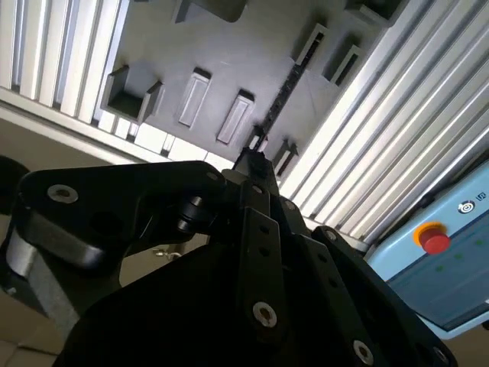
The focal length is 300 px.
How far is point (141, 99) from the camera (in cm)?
30.0
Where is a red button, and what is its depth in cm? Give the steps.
Pixel: (433, 240)
Endpoints: (428, 228), (440, 252)
Apparent span = √((440 − 428)² + (252 − 228)²) = 27 px
True span ≈ 3.0 cm
Distance from the camera = focal length × true span ÷ apparent span = 300 × 3.0 ÷ 27 = 33.3 cm
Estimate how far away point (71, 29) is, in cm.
27.5
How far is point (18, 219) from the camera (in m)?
0.065
